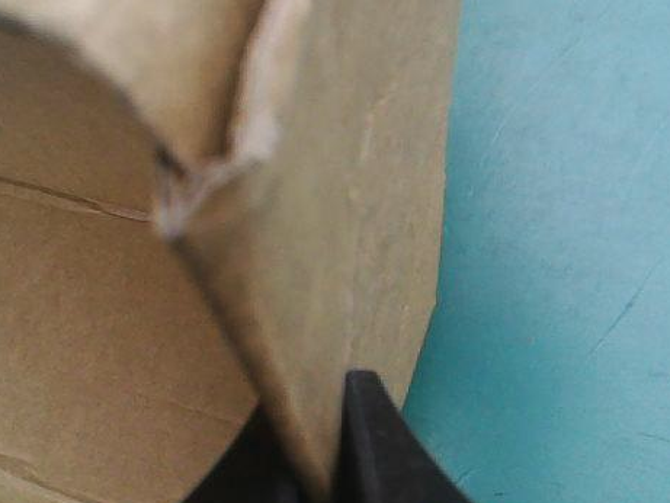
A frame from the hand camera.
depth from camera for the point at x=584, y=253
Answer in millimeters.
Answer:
262 mm or so.
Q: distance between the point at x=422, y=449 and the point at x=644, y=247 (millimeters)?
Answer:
Looks like 194 mm.
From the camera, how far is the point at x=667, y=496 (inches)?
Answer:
Depth: 9.9 in.
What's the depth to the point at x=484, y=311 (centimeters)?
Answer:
I'd say 26.7 cm.
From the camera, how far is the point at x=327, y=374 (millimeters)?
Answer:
It's roughly 105 mm from the lens.
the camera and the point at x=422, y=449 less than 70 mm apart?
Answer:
no
